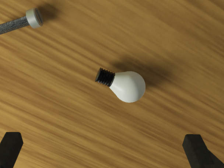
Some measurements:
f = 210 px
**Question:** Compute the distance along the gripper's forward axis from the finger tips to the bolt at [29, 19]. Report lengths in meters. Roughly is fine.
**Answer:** 0.07 m.

